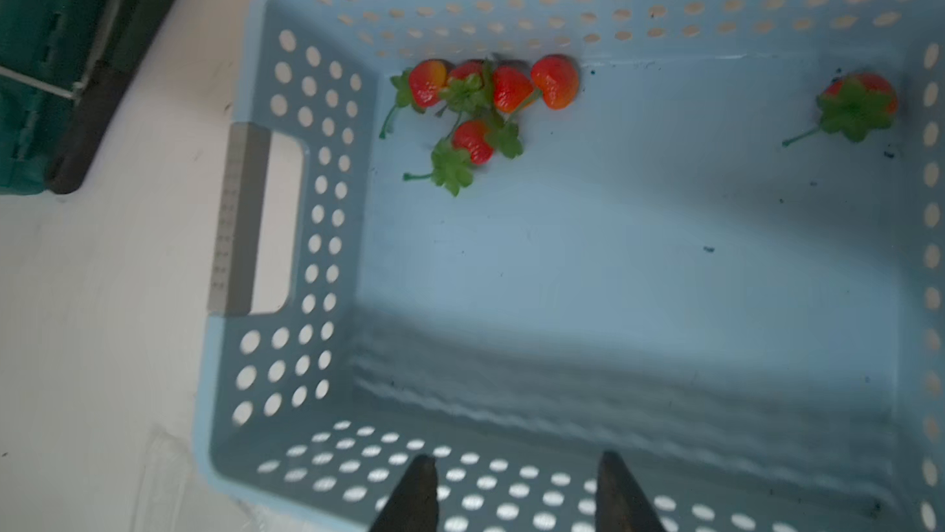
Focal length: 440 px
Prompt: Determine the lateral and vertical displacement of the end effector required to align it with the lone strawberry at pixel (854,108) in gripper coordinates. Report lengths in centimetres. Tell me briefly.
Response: The gripper should go 14.9cm right and 5.1cm up.

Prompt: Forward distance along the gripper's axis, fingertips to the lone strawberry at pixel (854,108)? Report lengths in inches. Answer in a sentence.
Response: In the pointing direction, the distance still to close between the jaws and the lone strawberry at pixel (854,108) is 5.0in.

